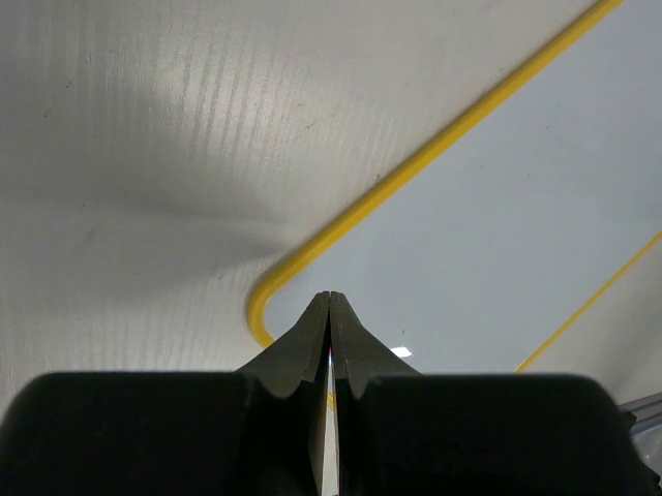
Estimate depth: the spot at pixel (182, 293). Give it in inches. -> ~6.0 inches
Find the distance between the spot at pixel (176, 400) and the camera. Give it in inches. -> ~1.2 inches
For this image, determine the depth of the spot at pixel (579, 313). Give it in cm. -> ~31.6 centimeters
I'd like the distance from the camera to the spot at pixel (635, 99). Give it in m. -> ~0.237 meters
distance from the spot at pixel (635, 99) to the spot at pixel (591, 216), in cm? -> ~7.2 centimeters
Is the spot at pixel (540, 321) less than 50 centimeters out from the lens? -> yes
